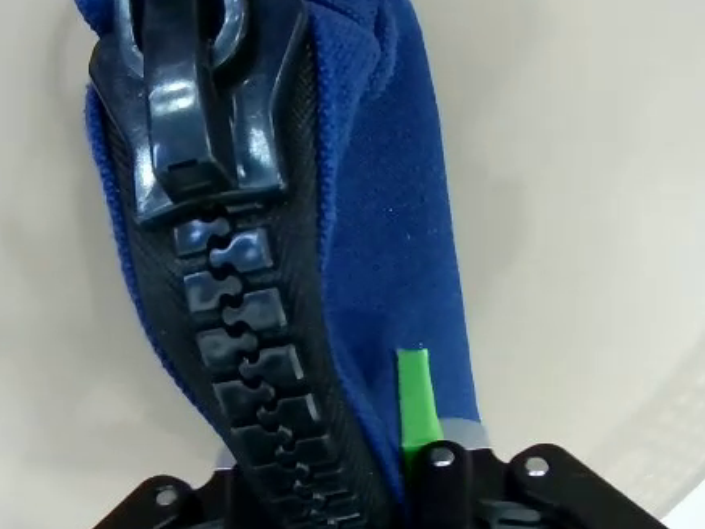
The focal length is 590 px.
The scene depth at the point at [678, 523] is 0.299 m.
The camera is separated from the point at [229, 262] by 0.070 m.
In this image, the depth of the point at [438, 447] is roughly 0.106 m.
From the camera's viewpoint, the farther of the point at [347, 504] and the point at [102, 208] is the point at [102, 208].
From where the picture was taken, the point at [644, 310] is about 0.209 m away.
The point at [467, 465] has a depth from the camera of 0.101 m.
